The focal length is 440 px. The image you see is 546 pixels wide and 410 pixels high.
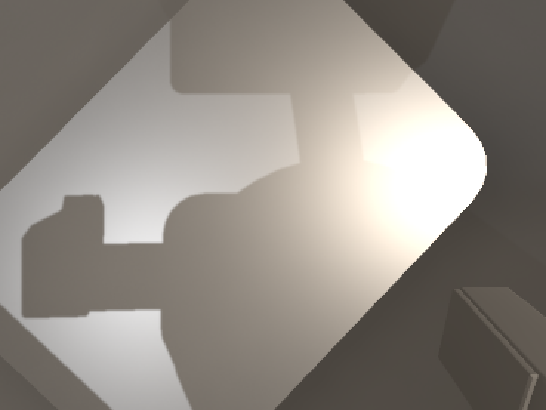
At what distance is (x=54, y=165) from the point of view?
0.454 ft

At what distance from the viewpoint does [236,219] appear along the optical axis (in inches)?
5.88

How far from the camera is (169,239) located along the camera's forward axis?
14.6cm

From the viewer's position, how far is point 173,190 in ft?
0.48

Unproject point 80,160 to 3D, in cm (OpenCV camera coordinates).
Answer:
(-6.4, -1.5, 14.0)

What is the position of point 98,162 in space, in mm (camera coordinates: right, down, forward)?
(-59, -14, 141)

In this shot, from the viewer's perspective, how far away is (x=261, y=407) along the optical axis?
0.505 feet

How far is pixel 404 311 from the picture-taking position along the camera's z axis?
0.466 feet

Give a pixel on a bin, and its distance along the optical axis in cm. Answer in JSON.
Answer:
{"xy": [234, 170], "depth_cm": 14.9}

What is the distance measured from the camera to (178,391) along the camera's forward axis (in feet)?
0.49

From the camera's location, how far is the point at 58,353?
0.465 ft
